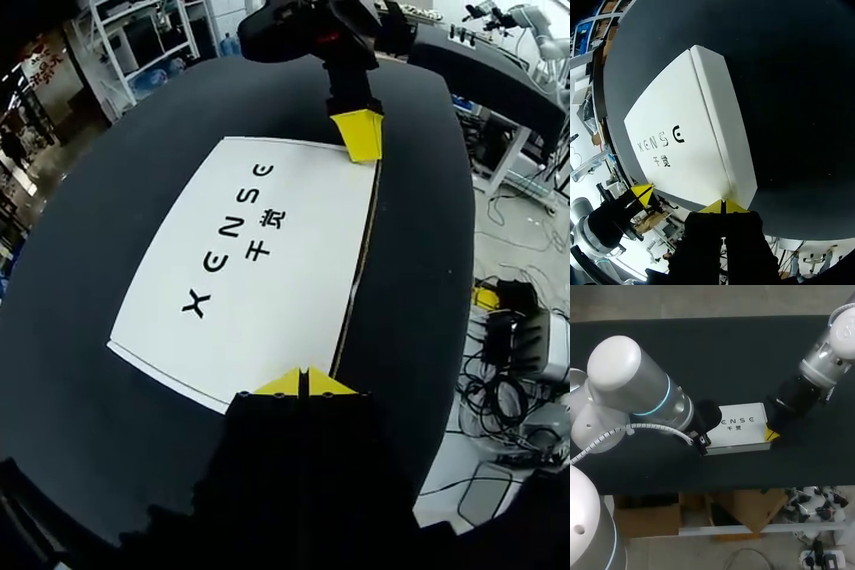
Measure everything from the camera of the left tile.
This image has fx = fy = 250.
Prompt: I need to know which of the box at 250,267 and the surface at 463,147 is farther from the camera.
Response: Farther: the surface at 463,147

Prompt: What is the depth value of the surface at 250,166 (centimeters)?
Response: Maybe 16.7 centimeters.

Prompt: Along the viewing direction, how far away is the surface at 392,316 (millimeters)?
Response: 154 millimeters from the camera.

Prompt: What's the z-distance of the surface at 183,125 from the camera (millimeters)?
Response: It's 300 millimeters away.

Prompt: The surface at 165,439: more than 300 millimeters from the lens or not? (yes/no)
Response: no

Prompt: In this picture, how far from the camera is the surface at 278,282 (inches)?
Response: Close to 5.1 inches.

